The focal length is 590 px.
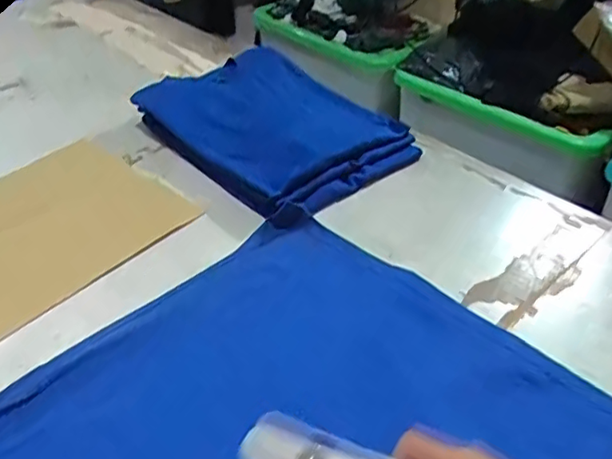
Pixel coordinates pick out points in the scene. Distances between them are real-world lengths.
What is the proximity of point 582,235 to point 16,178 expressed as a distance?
0.702m

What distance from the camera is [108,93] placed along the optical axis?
1009 mm

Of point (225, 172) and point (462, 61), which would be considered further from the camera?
point (462, 61)

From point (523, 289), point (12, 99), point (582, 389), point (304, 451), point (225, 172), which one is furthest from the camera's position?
point (12, 99)

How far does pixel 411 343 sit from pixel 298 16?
2032 mm

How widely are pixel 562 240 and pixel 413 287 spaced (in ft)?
0.694

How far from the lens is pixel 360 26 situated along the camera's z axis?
251.6cm

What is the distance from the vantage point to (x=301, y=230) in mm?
711

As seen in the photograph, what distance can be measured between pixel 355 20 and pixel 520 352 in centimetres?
212.4

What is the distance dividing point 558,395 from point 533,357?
42 millimetres

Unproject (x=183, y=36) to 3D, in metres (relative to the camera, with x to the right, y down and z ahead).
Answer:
(-0.263, -0.414, 1.272)

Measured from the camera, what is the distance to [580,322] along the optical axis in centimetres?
64.8

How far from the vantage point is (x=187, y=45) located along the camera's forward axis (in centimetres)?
125.3

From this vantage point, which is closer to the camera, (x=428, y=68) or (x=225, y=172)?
(x=225, y=172)

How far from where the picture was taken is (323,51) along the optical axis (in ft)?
8.105

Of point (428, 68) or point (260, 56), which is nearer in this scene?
point (260, 56)

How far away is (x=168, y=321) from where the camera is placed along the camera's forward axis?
2.023 ft

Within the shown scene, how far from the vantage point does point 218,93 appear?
0.929 metres

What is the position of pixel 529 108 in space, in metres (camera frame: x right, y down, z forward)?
(0.683, -0.370, 1.814)

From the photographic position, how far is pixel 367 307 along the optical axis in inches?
25.33

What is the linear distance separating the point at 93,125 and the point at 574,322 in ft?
2.504

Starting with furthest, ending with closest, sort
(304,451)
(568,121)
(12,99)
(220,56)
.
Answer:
(568,121) > (220,56) > (12,99) > (304,451)

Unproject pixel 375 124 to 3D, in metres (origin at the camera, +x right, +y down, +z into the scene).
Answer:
(0.108, -0.162, 0.913)
